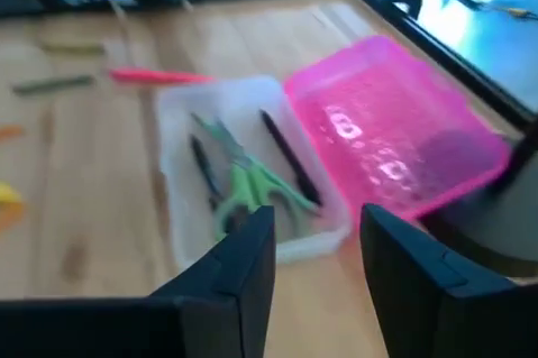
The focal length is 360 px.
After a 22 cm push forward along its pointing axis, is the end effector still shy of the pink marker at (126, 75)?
yes

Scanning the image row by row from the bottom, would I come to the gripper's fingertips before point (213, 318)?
No.

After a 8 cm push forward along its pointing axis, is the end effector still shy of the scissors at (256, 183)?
yes

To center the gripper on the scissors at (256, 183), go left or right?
Left, judging by the image.

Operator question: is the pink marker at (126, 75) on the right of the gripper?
no

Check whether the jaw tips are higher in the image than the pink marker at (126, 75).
No.

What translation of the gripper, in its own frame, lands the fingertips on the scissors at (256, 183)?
Move 3.4 cm left, 8.1 cm down and 20.1 cm forward.

